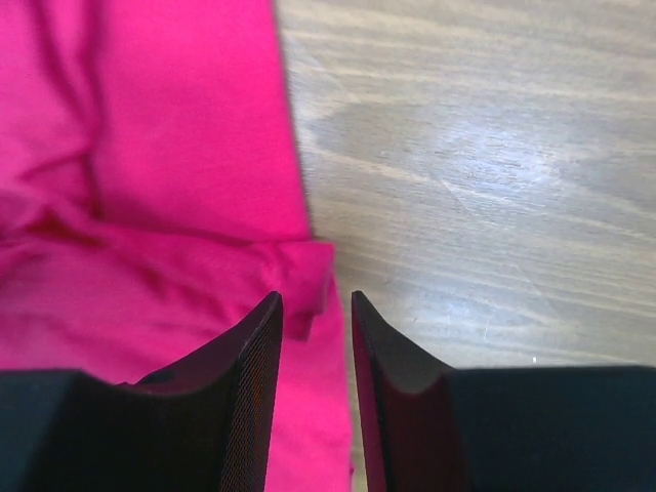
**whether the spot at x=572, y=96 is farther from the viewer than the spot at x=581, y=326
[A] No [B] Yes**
A

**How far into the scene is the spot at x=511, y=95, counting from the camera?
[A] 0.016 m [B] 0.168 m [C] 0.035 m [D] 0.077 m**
B

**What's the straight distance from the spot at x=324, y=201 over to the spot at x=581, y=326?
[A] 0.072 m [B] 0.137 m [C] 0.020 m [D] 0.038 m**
B

